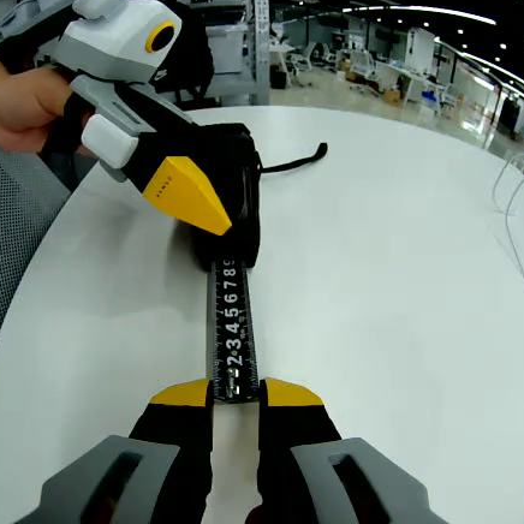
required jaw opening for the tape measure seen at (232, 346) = 2.1 centimetres
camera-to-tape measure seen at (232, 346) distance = 12.3 centimetres
